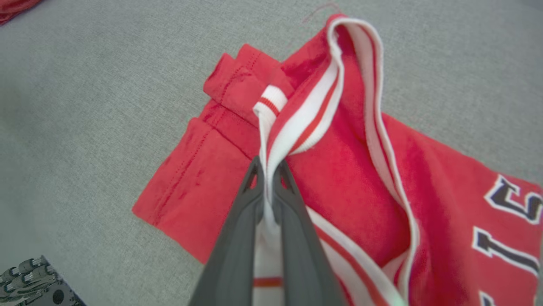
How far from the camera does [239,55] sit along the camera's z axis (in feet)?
0.55

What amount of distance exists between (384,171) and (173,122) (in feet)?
0.54

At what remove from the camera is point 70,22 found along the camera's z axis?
22.3cm

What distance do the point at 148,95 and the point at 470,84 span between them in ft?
0.89

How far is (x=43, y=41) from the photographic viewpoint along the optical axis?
0.726 feet

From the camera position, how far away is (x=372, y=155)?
0.14 metres

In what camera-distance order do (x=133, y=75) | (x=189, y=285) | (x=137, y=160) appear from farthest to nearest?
(x=133, y=75), (x=137, y=160), (x=189, y=285)

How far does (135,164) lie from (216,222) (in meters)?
0.09

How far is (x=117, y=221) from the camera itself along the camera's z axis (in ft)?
0.53

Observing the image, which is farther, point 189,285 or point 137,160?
point 137,160

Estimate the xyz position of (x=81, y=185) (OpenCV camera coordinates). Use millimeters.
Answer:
(-164, 30, 173)

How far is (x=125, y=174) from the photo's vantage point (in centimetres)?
16.8

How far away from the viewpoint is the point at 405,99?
0.524ft

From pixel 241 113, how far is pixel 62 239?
18.9cm

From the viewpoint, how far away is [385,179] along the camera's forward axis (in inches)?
5.27

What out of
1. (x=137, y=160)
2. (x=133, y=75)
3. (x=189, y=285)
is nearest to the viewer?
(x=189, y=285)

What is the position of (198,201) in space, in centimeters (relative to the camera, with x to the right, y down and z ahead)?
(-5.2, 3.6, 14.9)

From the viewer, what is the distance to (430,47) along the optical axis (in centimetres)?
17.5

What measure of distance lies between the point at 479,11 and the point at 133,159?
1.174 feet

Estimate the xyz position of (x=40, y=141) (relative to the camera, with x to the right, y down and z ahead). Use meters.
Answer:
(-0.225, -0.010, 0.190)

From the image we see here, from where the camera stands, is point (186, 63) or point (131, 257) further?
point (186, 63)

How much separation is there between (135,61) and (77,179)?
119 mm

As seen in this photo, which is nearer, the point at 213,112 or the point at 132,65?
the point at 213,112
